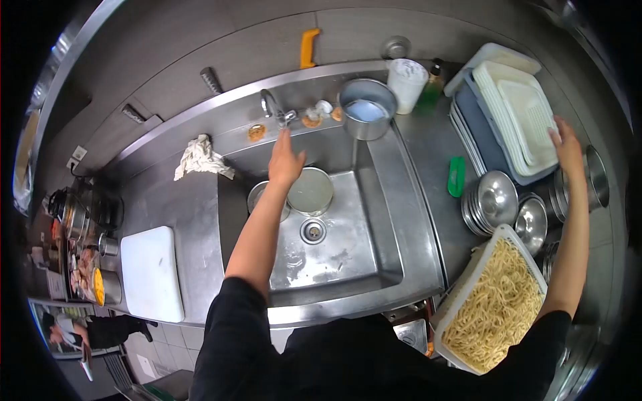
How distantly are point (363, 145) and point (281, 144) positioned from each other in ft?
1.13

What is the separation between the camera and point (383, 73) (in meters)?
0.56

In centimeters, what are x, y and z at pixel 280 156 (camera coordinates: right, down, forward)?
(-11.5, -11.2, 47.6)

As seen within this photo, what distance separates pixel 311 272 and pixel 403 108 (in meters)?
0.76

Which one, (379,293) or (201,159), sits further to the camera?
(201,159)

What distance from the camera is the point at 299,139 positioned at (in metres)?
0.84

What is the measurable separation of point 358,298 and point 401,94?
0.61 meters

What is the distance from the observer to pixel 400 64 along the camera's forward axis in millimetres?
524

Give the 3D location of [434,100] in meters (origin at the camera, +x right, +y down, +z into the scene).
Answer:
(0.366, -0.356, 0.578)

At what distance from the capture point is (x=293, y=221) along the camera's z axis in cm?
97.4

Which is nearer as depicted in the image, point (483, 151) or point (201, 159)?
point (483, 151)

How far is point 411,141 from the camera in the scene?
60.1cm

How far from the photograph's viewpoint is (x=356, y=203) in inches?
37.52

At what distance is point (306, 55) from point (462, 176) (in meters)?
0.58

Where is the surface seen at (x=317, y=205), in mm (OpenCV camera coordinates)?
(-50, 13, 863)

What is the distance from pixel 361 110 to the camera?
0.62 m

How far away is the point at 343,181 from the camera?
1020 mm

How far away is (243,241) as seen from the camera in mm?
350

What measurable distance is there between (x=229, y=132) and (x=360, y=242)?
733 mm

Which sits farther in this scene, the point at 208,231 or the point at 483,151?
the point at 208,231

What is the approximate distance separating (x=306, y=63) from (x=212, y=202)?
535mm
